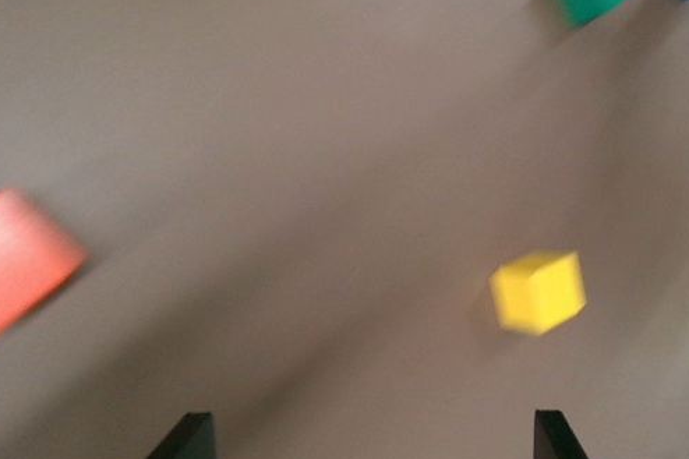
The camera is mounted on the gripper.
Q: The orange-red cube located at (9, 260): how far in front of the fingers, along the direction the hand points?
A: Approx. 9.6 cm.
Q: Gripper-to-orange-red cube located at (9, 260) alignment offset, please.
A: Left: 18.3 cm and up: 3.3 cm.
